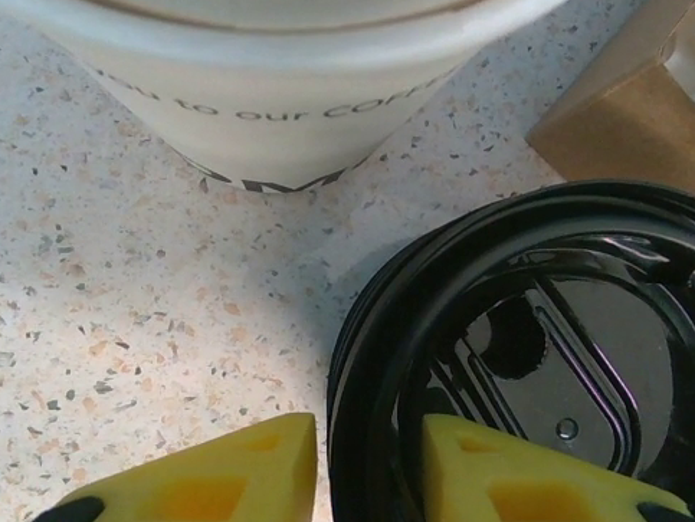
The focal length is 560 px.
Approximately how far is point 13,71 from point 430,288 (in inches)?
5.11

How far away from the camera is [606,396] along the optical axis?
106 mm

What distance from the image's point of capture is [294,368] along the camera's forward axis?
0.494 feet

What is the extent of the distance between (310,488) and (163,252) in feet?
0.271

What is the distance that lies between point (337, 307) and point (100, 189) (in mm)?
70

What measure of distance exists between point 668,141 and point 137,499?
117mm

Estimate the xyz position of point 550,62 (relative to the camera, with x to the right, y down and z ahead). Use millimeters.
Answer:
(62, -61, 167)

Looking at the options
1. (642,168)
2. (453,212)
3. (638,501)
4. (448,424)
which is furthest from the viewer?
(453,212)

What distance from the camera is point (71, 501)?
65 millimetres

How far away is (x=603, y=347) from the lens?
10.5cm

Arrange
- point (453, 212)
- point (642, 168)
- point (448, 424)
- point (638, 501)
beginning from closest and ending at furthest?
1. point (638, 501)
2. point (448, 424)
3. point (642, 168)
4. point (453, 212)

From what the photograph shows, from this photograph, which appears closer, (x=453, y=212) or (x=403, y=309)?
(x=403, y=309)

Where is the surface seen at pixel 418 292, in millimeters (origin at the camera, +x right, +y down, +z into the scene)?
(11, 5, 86)

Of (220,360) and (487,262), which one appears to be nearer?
(487,262)

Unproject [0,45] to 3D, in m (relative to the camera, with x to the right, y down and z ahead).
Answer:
(-0.092, -0.057, 0.147)

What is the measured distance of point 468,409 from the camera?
0.103 metres

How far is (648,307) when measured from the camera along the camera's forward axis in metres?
0.105

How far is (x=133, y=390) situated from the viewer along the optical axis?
0.476 feet

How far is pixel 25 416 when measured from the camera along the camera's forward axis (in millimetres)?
141

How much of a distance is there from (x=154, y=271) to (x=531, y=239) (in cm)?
10.0

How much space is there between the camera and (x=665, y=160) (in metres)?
0.120

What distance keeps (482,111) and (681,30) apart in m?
0.062

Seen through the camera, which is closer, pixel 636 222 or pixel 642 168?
pixel 636 222
